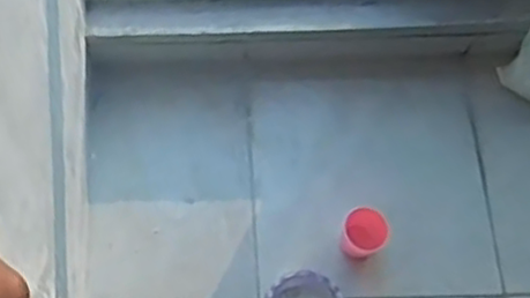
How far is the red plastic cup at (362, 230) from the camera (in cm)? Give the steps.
Edges: (364, 206), (364, 259)
Physical size ≈ 8.7 cm
Size in the image = 259 - 206 = 53 px
Focal length ≈ 790 px
Depth = focal length * physical size / size in the image = 790 * 8.7 / 53 = 129.7 cm
